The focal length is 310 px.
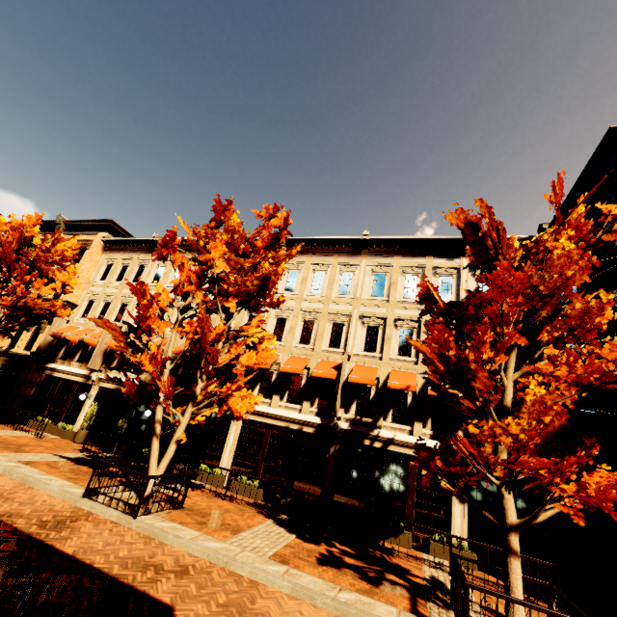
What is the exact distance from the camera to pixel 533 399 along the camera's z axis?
639cm

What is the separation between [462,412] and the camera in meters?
8.07

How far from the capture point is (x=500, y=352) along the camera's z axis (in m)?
6.47

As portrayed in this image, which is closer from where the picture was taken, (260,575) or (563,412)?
(563,412)

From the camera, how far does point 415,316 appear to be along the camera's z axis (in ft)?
48.8

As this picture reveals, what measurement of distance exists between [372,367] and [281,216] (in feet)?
26.1

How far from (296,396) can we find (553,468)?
10776mm

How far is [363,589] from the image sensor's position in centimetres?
714

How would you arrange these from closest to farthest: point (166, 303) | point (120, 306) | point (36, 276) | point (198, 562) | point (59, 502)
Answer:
point (198, 562) → point (59, 502) → point (166, 303) → point (36, 276) → point (120, 306)

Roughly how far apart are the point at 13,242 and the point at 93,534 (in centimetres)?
1417

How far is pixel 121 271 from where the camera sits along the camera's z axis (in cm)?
2262

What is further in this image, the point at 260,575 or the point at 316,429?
the point at 316,429

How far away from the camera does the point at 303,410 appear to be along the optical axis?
1452cm

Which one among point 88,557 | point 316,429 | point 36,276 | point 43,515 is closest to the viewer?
point 88,557

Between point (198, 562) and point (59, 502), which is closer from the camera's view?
point (198, 562)

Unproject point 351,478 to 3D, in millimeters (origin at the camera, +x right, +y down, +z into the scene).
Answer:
(1801, 7144, 12953)

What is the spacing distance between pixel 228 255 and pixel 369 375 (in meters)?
7.84

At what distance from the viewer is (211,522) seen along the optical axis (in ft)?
30.6

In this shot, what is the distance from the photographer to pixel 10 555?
566 centimetres

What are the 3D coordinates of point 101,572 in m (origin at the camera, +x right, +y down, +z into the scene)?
(-3.88, 4.94, 5.79)

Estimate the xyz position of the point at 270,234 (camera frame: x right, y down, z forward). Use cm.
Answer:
(-144, -280, 1170)

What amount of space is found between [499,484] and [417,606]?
3.34 meters

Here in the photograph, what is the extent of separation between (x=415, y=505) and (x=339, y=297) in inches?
385
